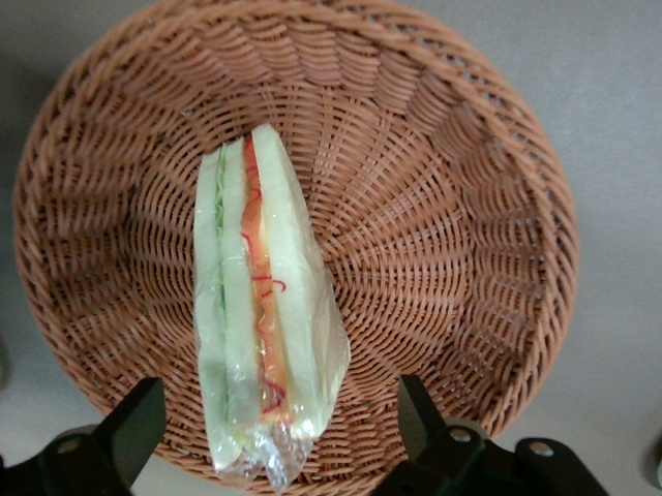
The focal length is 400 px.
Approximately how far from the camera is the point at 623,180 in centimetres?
22.9

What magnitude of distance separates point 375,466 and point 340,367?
0.099 m

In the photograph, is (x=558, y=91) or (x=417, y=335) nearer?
(x=558, y=91)

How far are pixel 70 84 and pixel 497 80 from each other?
187mm

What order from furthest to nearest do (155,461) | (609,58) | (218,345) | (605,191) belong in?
(155,461) > (605,191) > (609,58) > (218,345)

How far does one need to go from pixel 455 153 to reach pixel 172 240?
0.569 feet

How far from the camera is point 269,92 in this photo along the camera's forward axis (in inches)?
8.35

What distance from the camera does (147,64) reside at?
18.2 centimetres

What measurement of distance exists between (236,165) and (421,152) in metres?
0.098

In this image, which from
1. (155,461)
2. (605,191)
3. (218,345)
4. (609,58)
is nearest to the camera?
(218,345)

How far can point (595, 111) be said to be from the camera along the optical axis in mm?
217

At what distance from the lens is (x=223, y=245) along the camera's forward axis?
179mm

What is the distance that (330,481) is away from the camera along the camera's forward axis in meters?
0.260

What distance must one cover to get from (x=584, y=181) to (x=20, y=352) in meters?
0.414

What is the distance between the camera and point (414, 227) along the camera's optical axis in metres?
0.231

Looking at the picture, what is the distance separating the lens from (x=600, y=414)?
0.288 meters

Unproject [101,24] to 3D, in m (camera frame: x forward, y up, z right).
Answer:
(0.221, 0.127, -0.129)

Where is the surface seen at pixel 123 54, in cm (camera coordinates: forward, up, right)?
(17.2, 8.6, -9.1)

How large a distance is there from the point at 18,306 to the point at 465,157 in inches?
12.79

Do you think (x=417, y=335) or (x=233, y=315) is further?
(x=417, y=335)

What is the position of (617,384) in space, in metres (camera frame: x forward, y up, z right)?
(0.278, -0.092, 0.197)

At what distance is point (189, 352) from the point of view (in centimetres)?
28.0

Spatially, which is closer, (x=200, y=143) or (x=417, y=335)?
(x=200, y=143)
